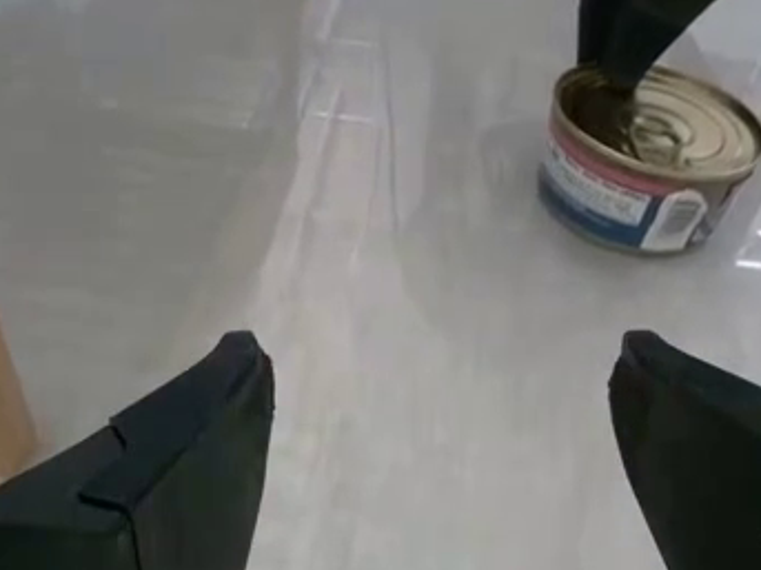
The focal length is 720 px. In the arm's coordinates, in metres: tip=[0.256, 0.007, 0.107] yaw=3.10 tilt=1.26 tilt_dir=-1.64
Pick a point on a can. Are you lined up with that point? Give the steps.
Can: at (657, 160)
Where the gripper would land if lowered vertically: below the picture
Gap right in the picture ≈ 0.097 m
Gap up in the picture ≈ 0.149 m
Picture right, in the arm's axes = (cos(yaw), sin(yaw)) = (cos(3.10), sin(3.10)) = (-0.999, 0.042)
Picture up, in the arm's axes = (-sin(yaw), cos(yaw)) = (-0.042, -0.999)
Move = gap right × picture right + gap up × picture up = 0.097 × (-0.999, 0.042) + 0.149 × (-0.042, -0.999) = (-0.103, -0.145) m
Goal = tip + move = (0.256, 0.007) + (-0.103, -0.145) = (0.153, -0.138) m
Distance to move = √((-0.103)² + (-0.145)²) = 0.178 m
Lined up (within 0.02 m)? 0.178 ≥ 0.02, so no
